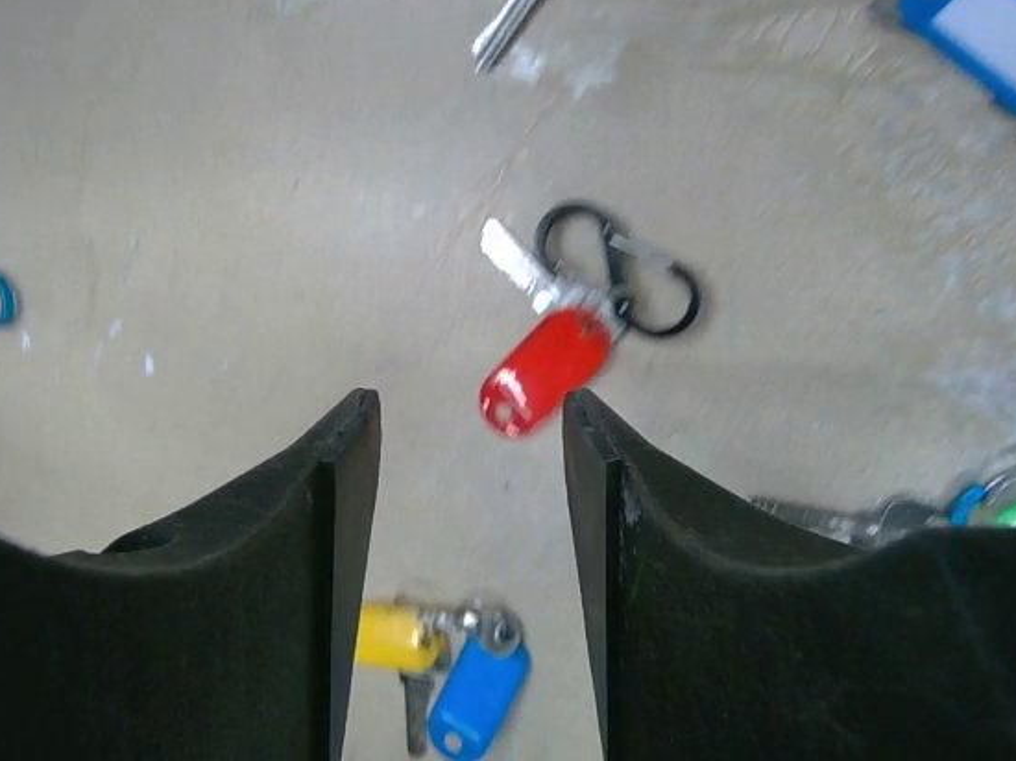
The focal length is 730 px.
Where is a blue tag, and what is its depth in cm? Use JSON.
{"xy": [483, 686], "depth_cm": 23.4}
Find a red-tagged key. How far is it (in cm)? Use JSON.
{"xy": [564, 353], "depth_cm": 21.3}
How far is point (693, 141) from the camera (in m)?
0.197
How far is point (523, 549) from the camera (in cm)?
23.1
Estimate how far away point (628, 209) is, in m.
0.206
